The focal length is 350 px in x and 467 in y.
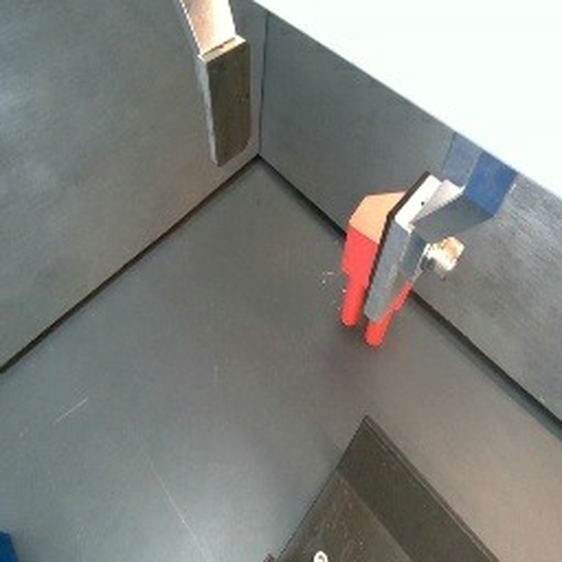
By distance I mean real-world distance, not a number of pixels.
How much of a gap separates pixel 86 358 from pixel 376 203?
274mm

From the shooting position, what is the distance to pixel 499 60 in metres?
0.062

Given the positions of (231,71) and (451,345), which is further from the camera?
(451,345)

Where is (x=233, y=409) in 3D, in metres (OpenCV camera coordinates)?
(-0.034, 0.080, 0.292)

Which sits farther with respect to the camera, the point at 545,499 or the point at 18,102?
the point at 18,102

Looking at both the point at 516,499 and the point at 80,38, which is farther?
the point at 80,38

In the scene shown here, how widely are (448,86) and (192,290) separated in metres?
0.305

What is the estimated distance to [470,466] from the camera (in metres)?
0.269

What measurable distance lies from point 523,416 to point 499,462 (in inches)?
1.65

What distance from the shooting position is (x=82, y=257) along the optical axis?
1.096 ft

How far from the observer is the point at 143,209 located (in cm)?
36.2

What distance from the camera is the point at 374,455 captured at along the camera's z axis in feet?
0.807

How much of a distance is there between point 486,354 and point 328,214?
7.31 inches

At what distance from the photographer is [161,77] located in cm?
36.2

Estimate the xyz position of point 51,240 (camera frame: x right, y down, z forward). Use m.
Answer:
(-0.209, -0.030, 0.319)

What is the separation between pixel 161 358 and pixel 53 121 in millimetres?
193

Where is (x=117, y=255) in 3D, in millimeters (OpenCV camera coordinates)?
(-161, -21, 352)

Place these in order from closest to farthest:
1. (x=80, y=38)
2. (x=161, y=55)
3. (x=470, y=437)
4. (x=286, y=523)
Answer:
1. (x=286, y=523)
2. (x=470, y=437)
3. (x=80, y=38)
4. (x=161, y=55)

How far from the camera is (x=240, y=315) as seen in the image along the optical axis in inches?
13.18

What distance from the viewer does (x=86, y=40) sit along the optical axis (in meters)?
0.325

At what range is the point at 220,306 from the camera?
33.9cm

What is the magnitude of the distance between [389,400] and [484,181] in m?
0.233

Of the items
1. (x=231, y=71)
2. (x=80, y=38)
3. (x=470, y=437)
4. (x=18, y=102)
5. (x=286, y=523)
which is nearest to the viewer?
(x=231, y=71)
